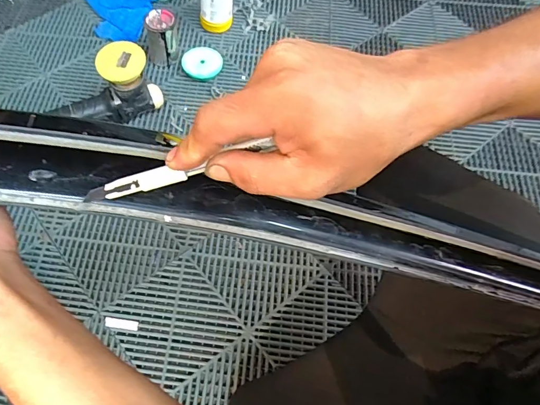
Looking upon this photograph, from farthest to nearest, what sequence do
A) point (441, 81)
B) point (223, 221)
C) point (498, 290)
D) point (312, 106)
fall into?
point (498, 290)
point (223, 221)
point (441, 81)
point (312, 106)

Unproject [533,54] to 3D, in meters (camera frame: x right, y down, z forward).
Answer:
(0.140, -0.079, 0.240)

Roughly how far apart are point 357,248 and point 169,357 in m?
0.477

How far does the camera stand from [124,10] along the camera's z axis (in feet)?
3.321

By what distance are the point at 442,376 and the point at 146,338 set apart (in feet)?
1.534

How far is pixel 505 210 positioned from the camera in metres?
0.490

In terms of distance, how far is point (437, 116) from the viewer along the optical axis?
223 mm

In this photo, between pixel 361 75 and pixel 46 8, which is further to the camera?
pixel 46 8

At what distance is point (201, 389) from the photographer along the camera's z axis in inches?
25.05

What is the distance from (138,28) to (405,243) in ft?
3.057

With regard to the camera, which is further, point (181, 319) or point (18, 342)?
point (181, 319)

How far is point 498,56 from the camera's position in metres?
0.235

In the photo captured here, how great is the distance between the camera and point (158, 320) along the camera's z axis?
677mm

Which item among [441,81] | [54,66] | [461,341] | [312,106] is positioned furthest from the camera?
[54,66]

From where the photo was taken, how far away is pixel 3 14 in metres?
0.990

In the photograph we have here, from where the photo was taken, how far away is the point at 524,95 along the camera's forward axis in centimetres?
24.4

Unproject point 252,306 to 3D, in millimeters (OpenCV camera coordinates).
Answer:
(-36, 198, 718)

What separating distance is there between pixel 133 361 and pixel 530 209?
24.39 inches

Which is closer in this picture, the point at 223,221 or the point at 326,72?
the point at 326,72

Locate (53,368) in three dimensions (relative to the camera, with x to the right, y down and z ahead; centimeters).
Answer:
(-12.4, 9.5, 19.9)

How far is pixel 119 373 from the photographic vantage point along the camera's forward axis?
0.220m

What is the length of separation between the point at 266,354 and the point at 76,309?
35.9cm

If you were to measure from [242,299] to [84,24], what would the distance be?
82.5 centimetres
